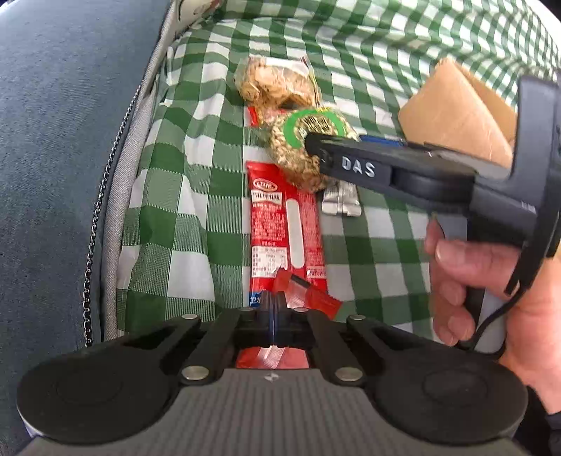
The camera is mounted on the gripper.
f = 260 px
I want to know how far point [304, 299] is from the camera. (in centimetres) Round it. Somewhere near 15 centimetres.
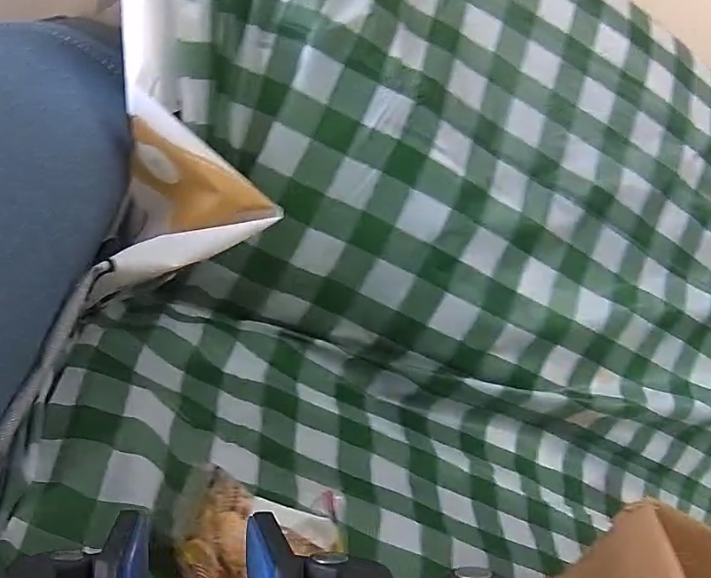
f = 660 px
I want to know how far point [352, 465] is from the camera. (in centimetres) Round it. Somewhere near 46 centimetres.
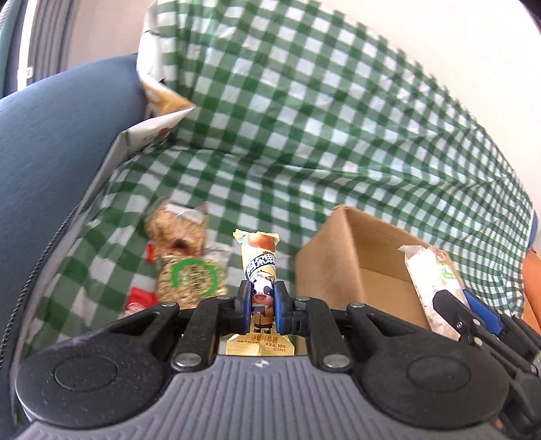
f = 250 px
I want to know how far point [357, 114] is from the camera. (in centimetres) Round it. Somewhere near 49 centimetres.
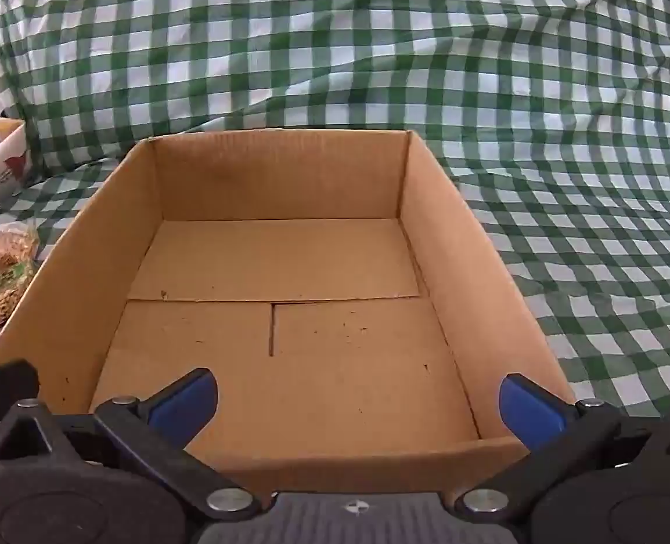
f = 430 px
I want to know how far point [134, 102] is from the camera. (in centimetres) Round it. Somewhere near 56 centimetres.
